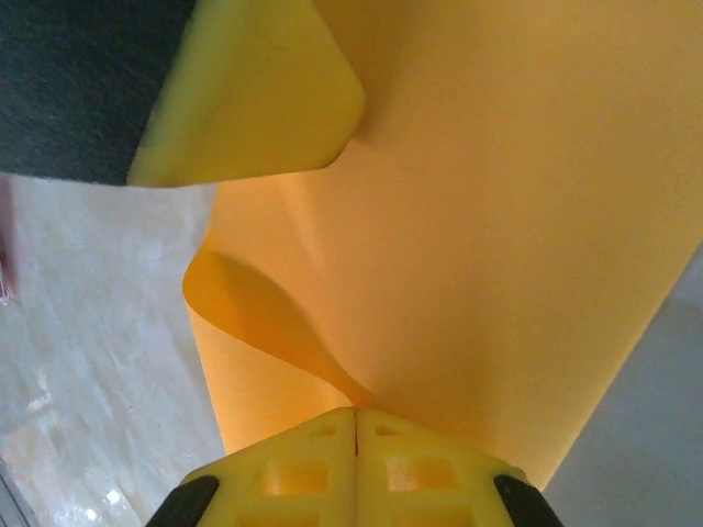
Please give the horizontal and the vertical move that line up the jaws with the thin orange-yellow paper sheet seen at column 462, row 279. -> Right by 2.0 cm, up by 3.5 cm
